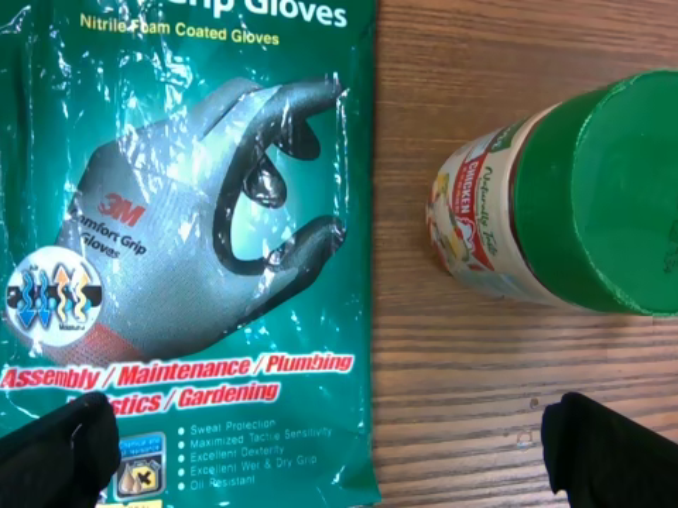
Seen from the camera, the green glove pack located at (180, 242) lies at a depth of 156mm.
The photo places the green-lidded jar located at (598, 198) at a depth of 116mm.
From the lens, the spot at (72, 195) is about 147mm away.
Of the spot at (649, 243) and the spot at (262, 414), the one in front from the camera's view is the spot at (649, 243).
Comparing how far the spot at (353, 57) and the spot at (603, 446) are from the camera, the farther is the spot at (353, 57).
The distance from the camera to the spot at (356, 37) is 173mm.
